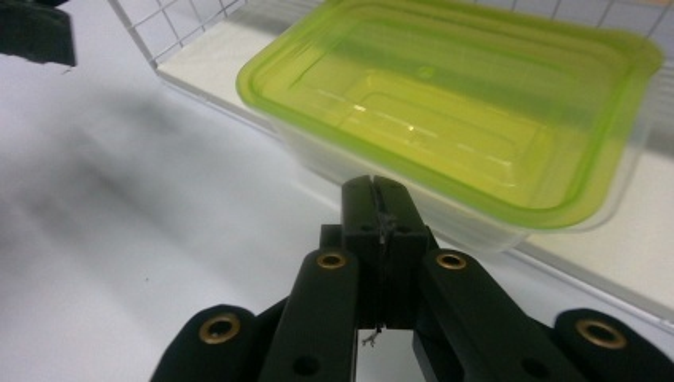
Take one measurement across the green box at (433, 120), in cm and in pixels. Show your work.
Real size ≈ 19.4 cm
Endpoints: (235, 86), (637, 155)
Size in pixels = √((637 − 235)² + (155 − 86)²) = 408 px
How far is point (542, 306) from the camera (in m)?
0.147
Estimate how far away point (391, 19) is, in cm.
20.5
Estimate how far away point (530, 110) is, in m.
0.185
